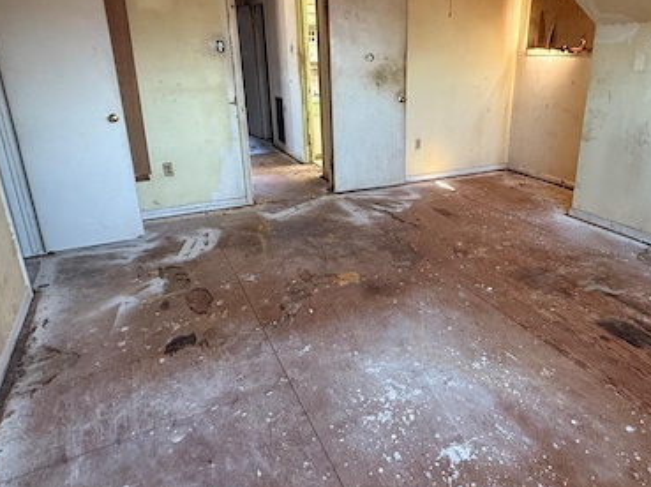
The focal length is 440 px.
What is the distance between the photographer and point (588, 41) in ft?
12.5

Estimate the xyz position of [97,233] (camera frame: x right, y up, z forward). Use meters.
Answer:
(-1.53, 0.10, 3.46)

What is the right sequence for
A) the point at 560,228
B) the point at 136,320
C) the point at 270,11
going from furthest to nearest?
the point at 270,11 → the point at 560,228 → the point at 136,320

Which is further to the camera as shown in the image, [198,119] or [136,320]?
[198,119]

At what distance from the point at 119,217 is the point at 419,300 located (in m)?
2.26

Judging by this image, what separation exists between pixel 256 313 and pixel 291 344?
0.37 m

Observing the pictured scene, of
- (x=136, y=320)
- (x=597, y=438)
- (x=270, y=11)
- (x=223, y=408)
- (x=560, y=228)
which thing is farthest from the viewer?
(x=270, y=11)

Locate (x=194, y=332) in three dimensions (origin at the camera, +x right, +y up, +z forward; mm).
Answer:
(-602, -420, 2387)

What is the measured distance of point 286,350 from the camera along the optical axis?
2.18 meters

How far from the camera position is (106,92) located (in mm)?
3127

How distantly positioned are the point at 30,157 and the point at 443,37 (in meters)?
3.66

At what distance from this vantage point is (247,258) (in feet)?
10.3

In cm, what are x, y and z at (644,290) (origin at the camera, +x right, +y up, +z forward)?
(192, -28, 239)

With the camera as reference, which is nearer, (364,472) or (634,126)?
(364,472)

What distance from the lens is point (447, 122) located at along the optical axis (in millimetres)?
4673

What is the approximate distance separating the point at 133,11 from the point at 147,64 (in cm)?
38

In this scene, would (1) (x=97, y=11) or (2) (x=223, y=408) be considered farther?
(1) (x=97, y=11)

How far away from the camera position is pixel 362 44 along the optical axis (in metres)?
4.06

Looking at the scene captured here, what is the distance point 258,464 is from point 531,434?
0.96m

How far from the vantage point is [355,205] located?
4115 millimetres

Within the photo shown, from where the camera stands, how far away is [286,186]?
476 cm

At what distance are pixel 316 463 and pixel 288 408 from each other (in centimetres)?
29

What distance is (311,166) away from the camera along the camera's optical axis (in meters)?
5.50
